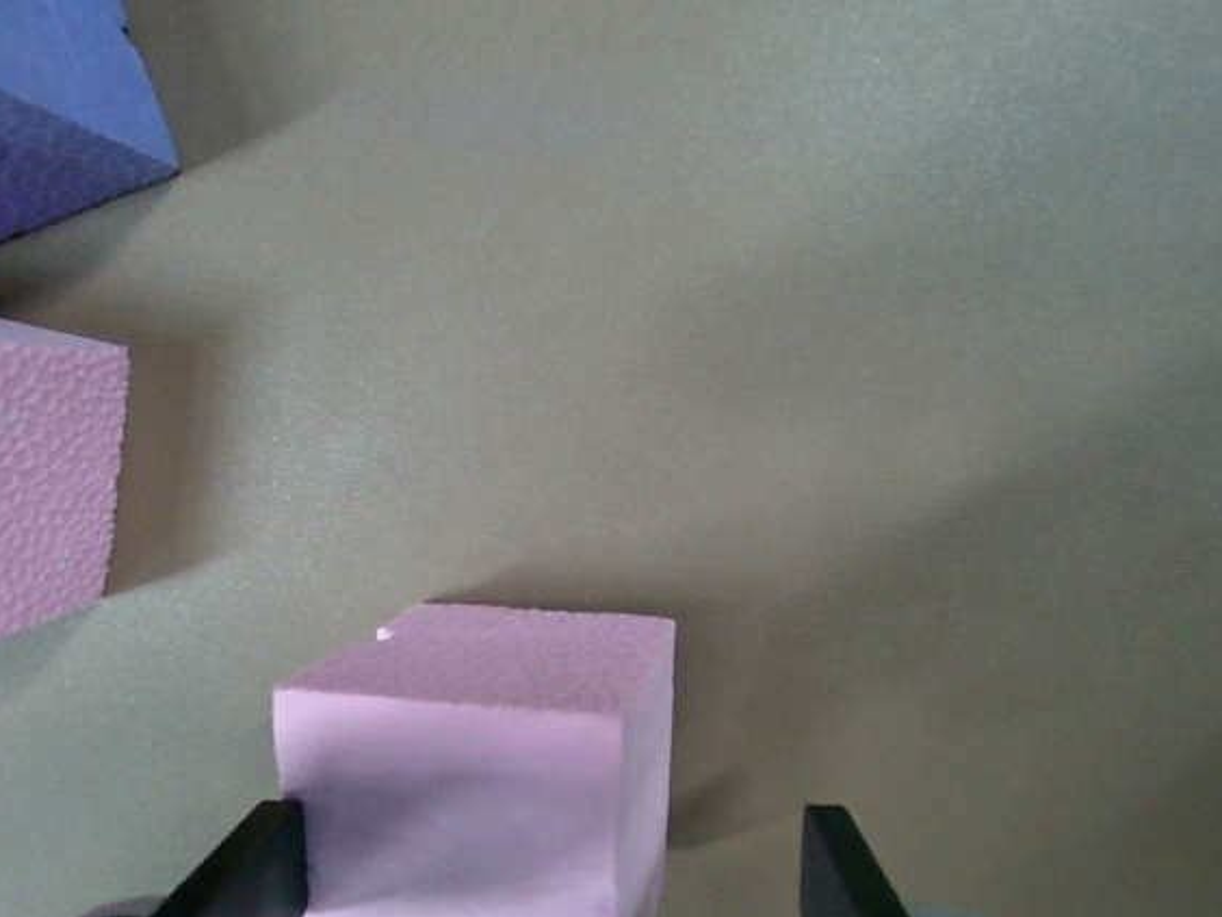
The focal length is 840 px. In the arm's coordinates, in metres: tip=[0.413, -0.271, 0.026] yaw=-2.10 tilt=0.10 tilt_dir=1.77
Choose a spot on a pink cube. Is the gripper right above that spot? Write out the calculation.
Pink cube: pixel (471, 844)
Going straight down, the gripper lands at: (556, 847)
Gap right in the picture ≈ -0.010 m
Gap up in the picture ≈ 0.015 m
Picture right, in the arm's axes = (cos(yaw), sin(yaw)) = (cos(-2.10), sin(-2.10)) = (-0.505, -0.863)
Picture up, in the arm's axes = (-sin(yaw), cos(yaw)) = (0.863, -0.505)
Move = gap right * picture right + gap up * picture up = -0.010 * (-0.505, -0.863) + 0.015 * (0.863, -0.505) = (0.018, 0.001) m
Target = tip + move = (0.413, -0.271) + (0.018, 0.001) = (0.431, -0.270) m
Length of the move = sqrt(0.018^2 + 0.001^2) = 0.018 m
Lined up (within 0.02 m)? 0.018 < 0.02, so yes
